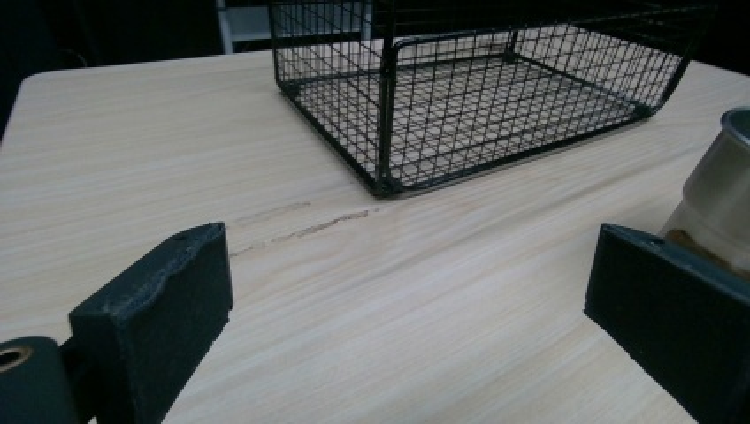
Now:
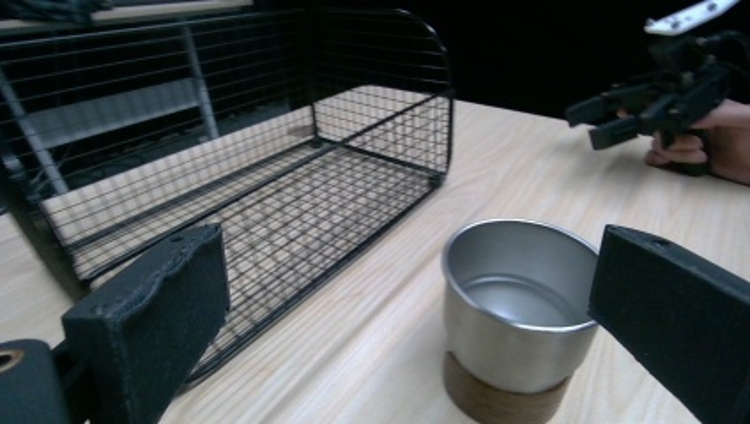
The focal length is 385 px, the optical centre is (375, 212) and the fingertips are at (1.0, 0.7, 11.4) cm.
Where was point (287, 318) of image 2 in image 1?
[487, 177]
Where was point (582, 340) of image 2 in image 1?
out of view
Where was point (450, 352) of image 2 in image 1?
[679, 230]
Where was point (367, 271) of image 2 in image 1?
[564, 165]
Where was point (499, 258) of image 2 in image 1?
out of view
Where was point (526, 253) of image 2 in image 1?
out of view
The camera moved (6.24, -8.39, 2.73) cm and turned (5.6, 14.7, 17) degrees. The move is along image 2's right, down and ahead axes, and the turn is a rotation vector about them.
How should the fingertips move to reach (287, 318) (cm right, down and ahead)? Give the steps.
Match in image 1: (487, 177)
Lens distortion: small
Without the rotation = (487, 177) rotated by (-5.6, -14.7, -17) degrees = (377, 199)
Parallax in y = 199 - 318 = -119 px
Pixels from centre = 199 - 212 = -13 px
Depth = (focal length * move down - pixels from centre * move ahead) / parallax = (385 * (-8.39) - (-13) * 2.73) / (-119) = (-3230.15 - (-35.49)) / (-119) = -3194.66 / (-119) = 26.8 cm
Right of the camera = (x - centre x) * depth / focal length = (287 - 375) * 26.8 / 385 = -6.1 cm
Down from the camera = (y - centre y) * depth / focal length = (318 - 212) * 26.8 / 385 = 7.4 cm
Offset = (right, down, depth) - fingertips = (-6.1, 7.4, 26.8) - (1.0, 0.7, 11.4) = (-7.1, 6.7, 15.4) cm
Between the fingers? no
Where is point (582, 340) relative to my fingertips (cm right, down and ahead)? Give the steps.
Match in image 1: out of view, so can't triangulate
Depth by eye ~ 15.5 cm
Right of the camera = (x - centre x) * depth / focal length = (582 - 375) * 15.5 / 385 = 8.3 cm
Down from the camera = (y - centre y) * depth / focal length = (340 - 212) * 15.5 / 385 = 5.2 cm
Offset = (right, down, depth) - fingertips = (8.3, 5.2, 15.5) - (1.0, 0.7, 11.4) = (7.3, 4.5, 4.1) cm
Between the fingers? no
